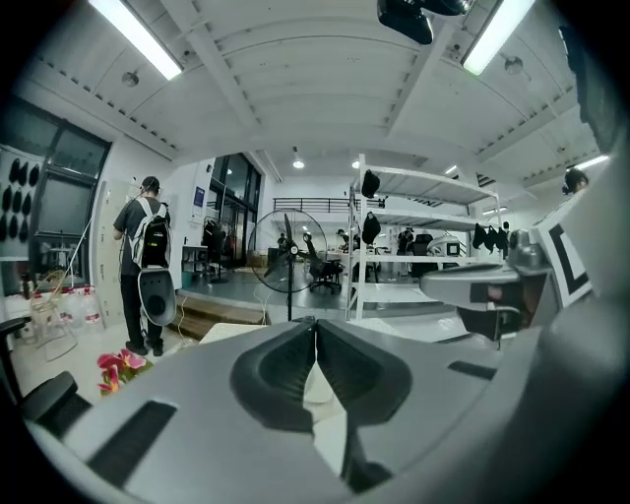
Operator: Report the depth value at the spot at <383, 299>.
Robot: 121.5 centimetres
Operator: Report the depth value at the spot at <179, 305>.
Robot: 160.3 centimetres
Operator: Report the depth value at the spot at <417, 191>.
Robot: 161.4 centimetres
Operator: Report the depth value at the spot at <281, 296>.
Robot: 232.2 centimetres
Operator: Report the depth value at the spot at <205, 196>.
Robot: 308.5 centimetres
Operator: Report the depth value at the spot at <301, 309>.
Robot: 187.4 centimetres
